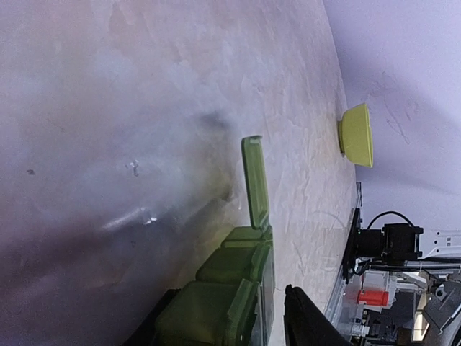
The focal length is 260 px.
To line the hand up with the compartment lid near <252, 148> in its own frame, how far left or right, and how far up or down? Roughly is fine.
8 millimetres right, 48 millimetres up.
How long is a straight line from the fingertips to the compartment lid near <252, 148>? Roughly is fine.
65 millimetres.
